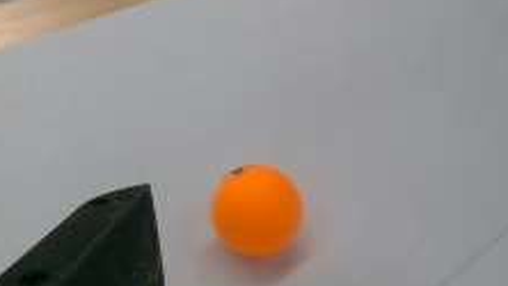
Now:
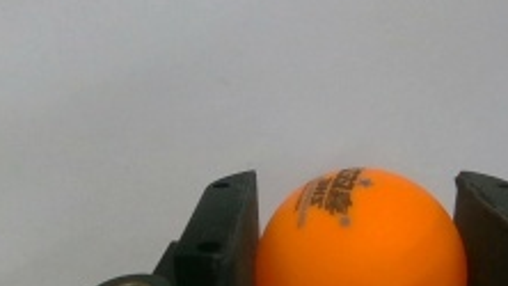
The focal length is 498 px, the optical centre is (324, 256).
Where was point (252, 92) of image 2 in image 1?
[222, 128]
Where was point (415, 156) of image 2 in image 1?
[324, 154]
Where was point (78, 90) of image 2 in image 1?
[121, 133]
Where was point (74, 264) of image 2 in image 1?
hidden
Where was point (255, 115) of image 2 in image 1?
[223, 139]
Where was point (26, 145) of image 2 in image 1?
[91, 161]
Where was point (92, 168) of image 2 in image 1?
[127, 170]
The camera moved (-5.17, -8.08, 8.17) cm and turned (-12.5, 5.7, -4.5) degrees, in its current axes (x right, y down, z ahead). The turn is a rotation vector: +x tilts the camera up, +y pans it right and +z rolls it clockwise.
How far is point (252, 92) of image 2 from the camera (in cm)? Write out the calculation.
In image 1: (222, 128)
Lens distortion: small
With the camera's turn undone = (222, 128) rotated by (12.5, -5.7, 4.5) degrees = (174, -13)
Disparity in y = -13 − 92 = -105 px
Pixels from centre = -13 − 256 = -269 px
Depth = (focal length × move down − pixels from centre × move ahead) ÷ disparity = (498 × (-8.08) − (-269) × 8.17) ÷ (-105) = (-4023.84 − (-2197.73)) ÷ (-105) = -1826.11 ÷ (-105) = 17.4 cm
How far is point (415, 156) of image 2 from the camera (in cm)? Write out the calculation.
In image 1: (324, 154)
Lens distortion: small
With the camera's turn undone = (324, 154) rotated by (12.5, -5.7, 4.5) degrees = (285, 31)
Disparity in x = 285 − 415 = -130 px
Pixels from centre = 285 − 324 = -39 px
Depth = (focal length × move right − pixels from centre × move ahead) ÷ disparity = (498 × (-5.17) − (-39) × 8.17) ÷ (-130) = (-2574.66 − (-318.63)) ÷ (-130) = -2256.03 ÷ (-130) = 17.4 cm
